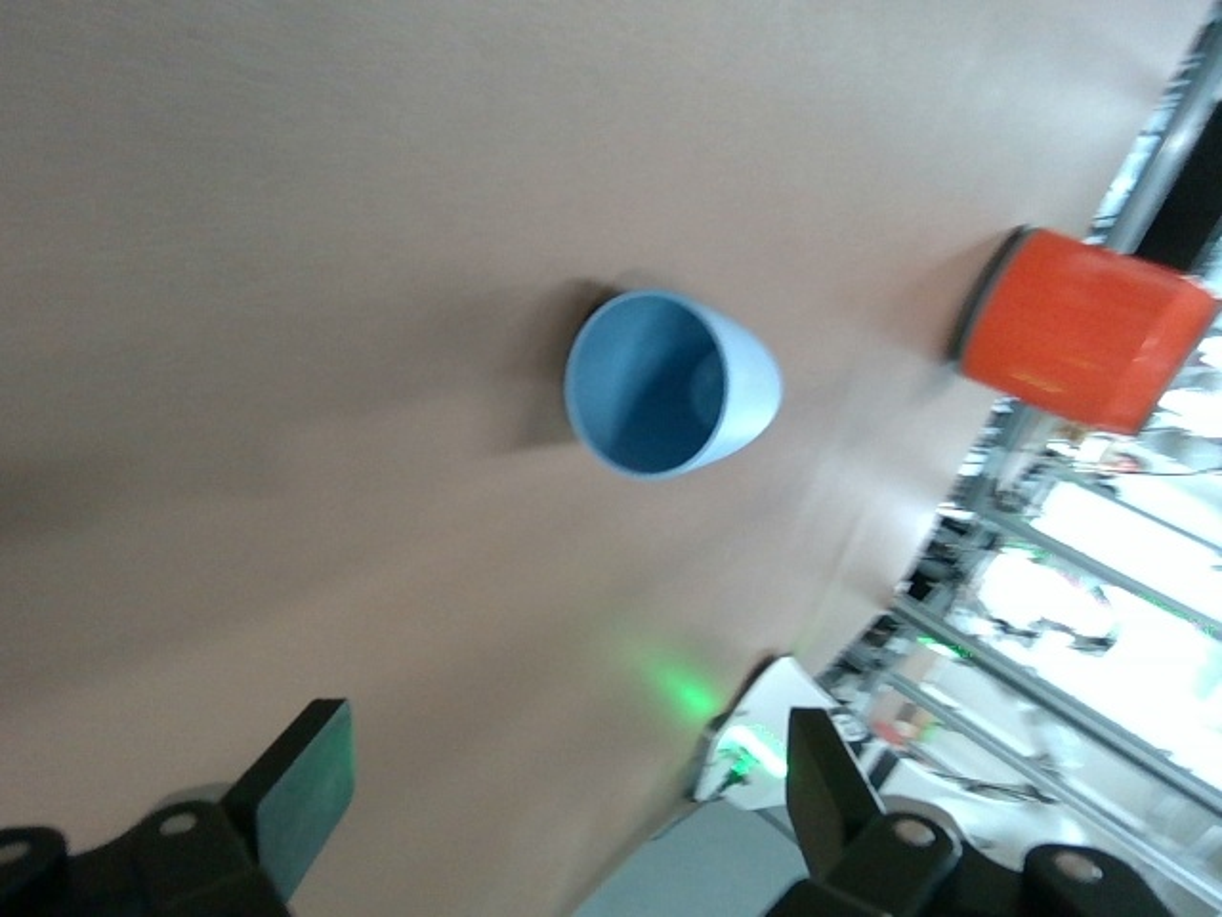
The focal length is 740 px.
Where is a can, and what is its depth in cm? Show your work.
Position in the image: (1079, 331)
Opposite edges: (1049, 411), (1115, 252)
Size in the image = √((1115 − 1049)² + (411 − 252)²) = 172 px
True size ≈ 16.8 cm
Depth = focal length × true size ÷ size in the image = 740 × 16.8 ÷ 172 = 72.3 cm
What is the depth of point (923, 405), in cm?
86.3
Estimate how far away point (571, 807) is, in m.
0.613
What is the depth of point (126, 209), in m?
0.173
